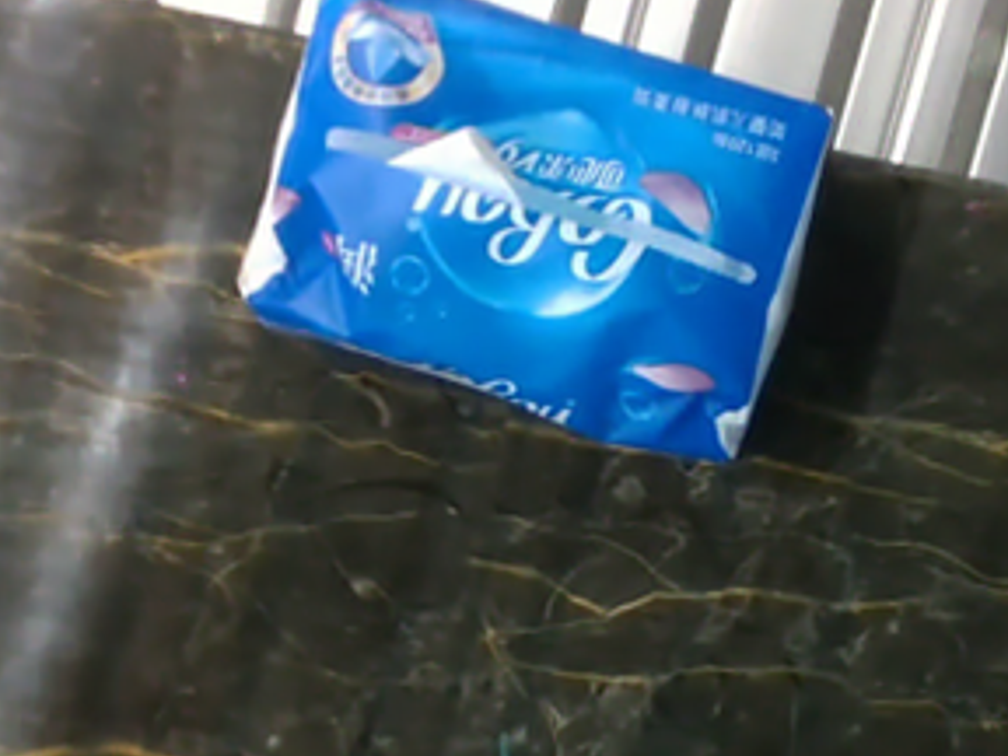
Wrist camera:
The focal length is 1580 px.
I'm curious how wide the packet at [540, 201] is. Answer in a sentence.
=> The real-world width of the packet at [540, 201] is close to 9.5 cm.
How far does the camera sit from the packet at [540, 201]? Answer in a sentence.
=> From the lens, the packet at [540, 201] is about 40.0 cm away.
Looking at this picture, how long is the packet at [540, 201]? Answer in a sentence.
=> The estimate for the length of the packet at [540, 201] is 13.7 cm.
